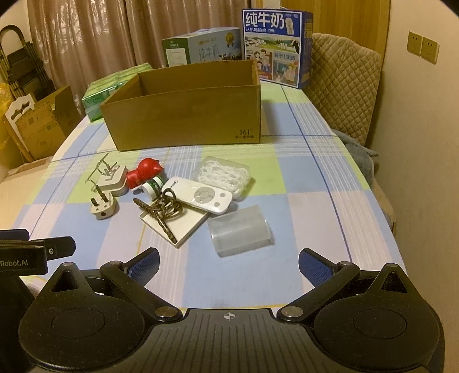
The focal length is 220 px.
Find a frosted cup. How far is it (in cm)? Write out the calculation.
Pixel: (239, 234)
Endpoints: (211, 239), (267, 223)
Apparent size = sqrt((267 - 211)^2 + (239 - 223)^2) = 58 px
Actual size: about 7.5 cm
Distance from the camera = focal length * actual size / apparent size = 220 * 7.5 / 58 = 28.4 cm
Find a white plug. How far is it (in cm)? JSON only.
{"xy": [102, 207], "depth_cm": 32.1}
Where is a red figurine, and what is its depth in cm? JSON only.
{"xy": [143, 172], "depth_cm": 35.0}
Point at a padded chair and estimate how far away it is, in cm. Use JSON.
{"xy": [341, 86], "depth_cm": 69.3}
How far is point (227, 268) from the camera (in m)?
0.263
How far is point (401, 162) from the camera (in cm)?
67.9
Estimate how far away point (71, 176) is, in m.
0.421
